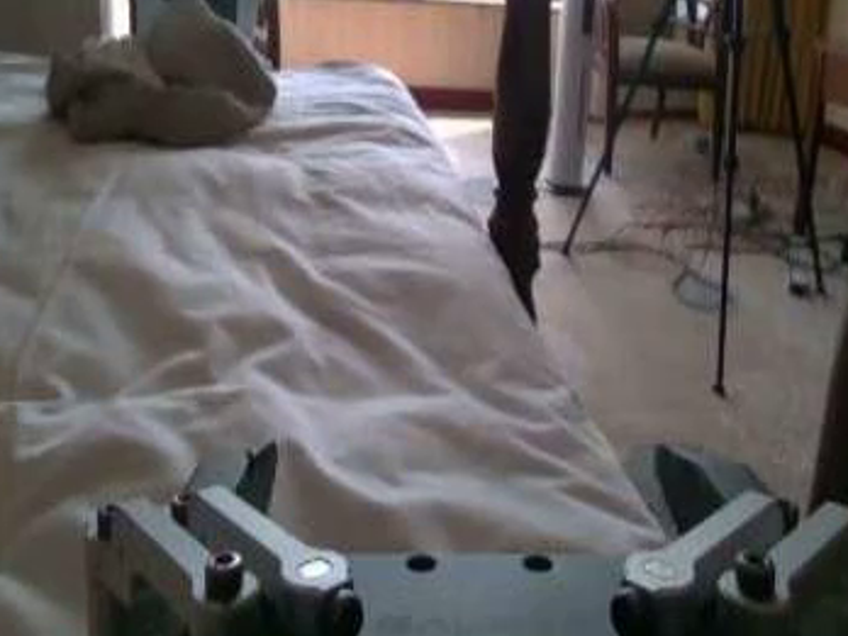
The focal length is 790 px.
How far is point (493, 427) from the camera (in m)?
0.535
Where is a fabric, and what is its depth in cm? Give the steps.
Location: (213, 74)
Edges: (70, 131), (248, 46)
Span in pixels = √((248 − 70)² + (131 − 46)²) = 197 px
True span ≈ 28.9 cm
Distance from the camera = focal length × true span ÷ span in pixels = 790 × 28.9 ÷ 197 = 115.9 cm
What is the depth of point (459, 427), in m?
0.533
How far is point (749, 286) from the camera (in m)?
2.606
